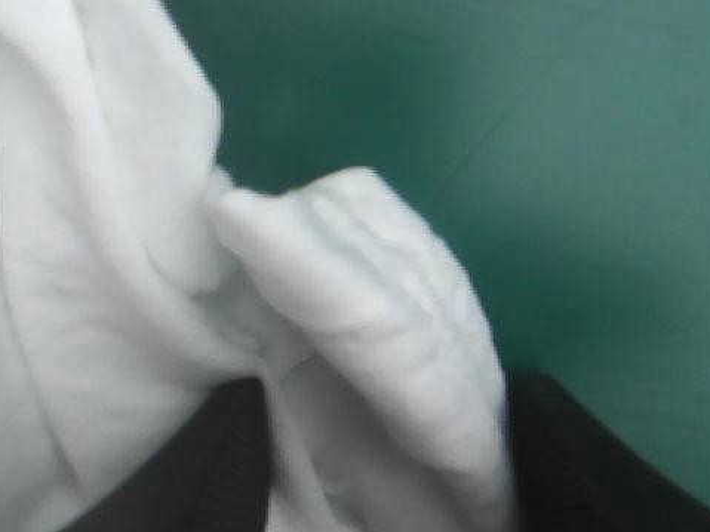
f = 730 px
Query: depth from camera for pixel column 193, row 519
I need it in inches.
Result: It's 3.3 inches away.
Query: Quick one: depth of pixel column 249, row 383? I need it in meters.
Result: About 0.117 meters from the camera.
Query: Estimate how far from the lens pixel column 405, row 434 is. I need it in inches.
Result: The camera is 4.0 inches from pixel column 405, row 434.
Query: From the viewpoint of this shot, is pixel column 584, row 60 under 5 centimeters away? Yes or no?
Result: No
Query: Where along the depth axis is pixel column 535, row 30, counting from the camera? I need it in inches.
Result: I'd estimate 4.1 inches.
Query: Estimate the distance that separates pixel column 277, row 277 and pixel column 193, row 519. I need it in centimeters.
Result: They're about 2.9 centimeters apart.
